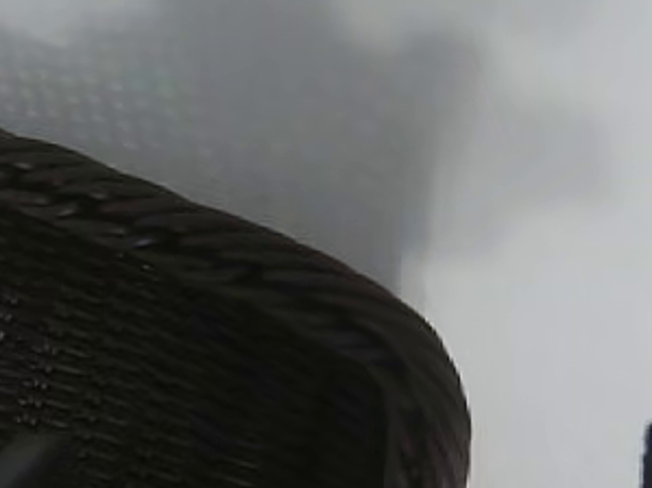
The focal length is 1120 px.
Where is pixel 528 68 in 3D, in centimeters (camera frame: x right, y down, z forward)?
(5.7, -4.9, 31.1)

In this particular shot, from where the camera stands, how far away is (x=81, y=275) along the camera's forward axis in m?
0.345

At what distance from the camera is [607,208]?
0.987 feet

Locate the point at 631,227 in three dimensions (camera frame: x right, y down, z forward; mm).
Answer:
(82, -4, 298)

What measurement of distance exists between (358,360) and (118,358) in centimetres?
14.5

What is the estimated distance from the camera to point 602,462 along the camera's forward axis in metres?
0.295

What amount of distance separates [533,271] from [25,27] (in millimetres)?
181

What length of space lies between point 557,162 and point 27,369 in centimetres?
17.2

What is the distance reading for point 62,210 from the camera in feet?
0.787

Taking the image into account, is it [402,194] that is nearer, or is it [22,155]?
[22,155]

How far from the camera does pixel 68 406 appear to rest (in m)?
0.343

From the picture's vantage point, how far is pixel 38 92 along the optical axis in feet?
1.172

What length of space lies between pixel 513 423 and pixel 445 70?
3.97 inches

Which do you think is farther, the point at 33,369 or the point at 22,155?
the point at 33,369

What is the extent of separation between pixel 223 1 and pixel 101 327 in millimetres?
107

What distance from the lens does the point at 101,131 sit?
34.9cm

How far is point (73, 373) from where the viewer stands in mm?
343

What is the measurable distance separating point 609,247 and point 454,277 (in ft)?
0.140

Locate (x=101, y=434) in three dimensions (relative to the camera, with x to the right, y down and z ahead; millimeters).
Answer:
(-67, 57, 338)

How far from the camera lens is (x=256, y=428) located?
0.323m

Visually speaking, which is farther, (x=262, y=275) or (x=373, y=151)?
(x=373, y=151)
